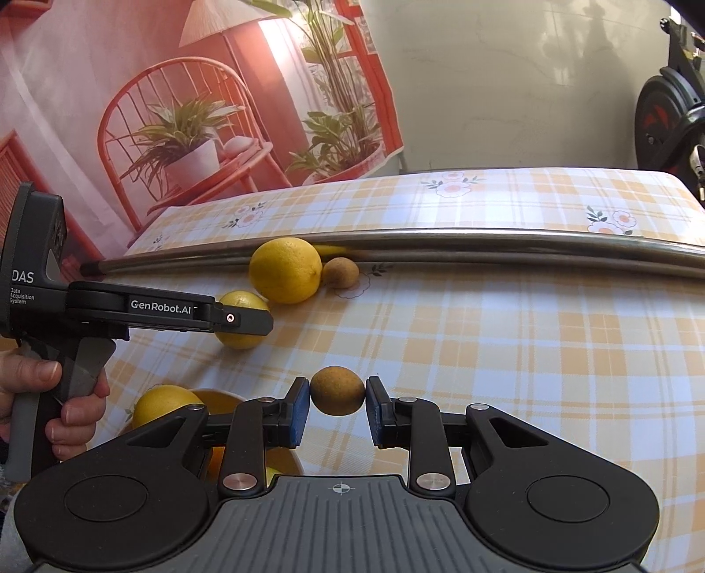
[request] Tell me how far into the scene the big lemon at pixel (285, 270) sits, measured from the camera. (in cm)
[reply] about 24.7 cm
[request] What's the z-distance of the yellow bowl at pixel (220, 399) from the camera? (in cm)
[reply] about 20.4 cm
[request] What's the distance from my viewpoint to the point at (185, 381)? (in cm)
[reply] about 26.2 cm
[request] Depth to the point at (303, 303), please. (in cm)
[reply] about 27.8 cm
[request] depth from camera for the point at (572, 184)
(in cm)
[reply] about 27.1 cm
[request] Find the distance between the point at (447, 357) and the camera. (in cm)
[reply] about 20.0 cm
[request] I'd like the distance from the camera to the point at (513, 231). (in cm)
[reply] about 21.3 cm
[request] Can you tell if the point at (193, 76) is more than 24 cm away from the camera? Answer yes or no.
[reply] yes
